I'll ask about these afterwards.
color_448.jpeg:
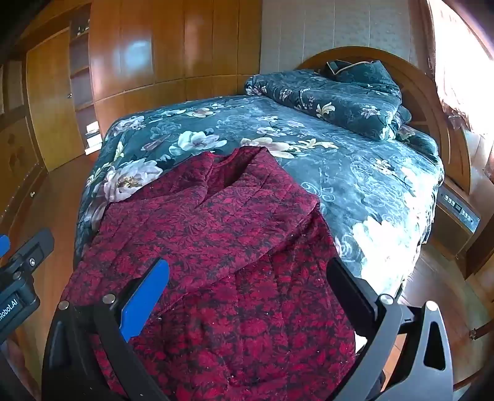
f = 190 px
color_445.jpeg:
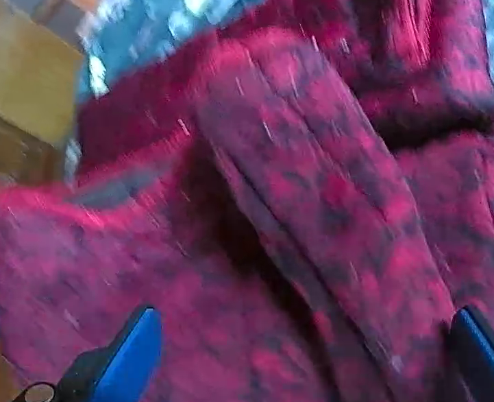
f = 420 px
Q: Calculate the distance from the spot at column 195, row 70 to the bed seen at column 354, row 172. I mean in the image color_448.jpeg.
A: 2.182 meters
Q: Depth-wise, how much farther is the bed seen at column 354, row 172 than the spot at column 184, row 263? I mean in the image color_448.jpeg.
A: 0.288 meters
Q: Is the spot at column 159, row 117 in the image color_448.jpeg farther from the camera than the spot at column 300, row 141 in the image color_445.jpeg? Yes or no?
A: yes
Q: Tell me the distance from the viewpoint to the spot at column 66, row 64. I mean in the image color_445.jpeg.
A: 2.626 meters
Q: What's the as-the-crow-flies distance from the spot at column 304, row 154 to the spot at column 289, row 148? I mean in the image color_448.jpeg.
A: 0.056 meters
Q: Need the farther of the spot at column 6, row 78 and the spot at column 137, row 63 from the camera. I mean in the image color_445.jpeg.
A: the spot at column 6, row 78
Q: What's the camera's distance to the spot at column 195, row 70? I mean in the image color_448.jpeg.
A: 1.751 meters
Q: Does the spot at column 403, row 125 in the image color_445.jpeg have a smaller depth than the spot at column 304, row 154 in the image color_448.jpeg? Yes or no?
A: yes
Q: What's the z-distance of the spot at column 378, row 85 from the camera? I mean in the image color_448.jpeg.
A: 0.906 meters
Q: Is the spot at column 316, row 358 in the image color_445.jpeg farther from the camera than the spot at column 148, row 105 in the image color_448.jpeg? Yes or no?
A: no
